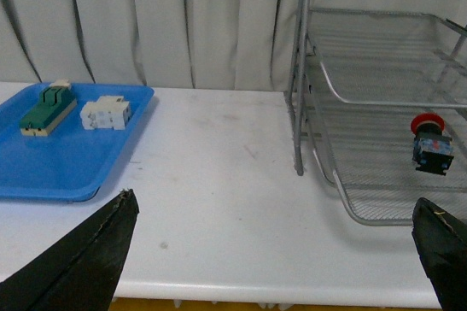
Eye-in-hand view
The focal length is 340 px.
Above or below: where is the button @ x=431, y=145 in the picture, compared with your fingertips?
above
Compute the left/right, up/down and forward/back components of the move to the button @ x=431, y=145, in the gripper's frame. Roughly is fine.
right by 21 centimeters, down by 14 centimeters and forward by 24 centimeters
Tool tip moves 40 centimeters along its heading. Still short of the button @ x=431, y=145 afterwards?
no
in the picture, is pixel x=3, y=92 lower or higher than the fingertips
higher
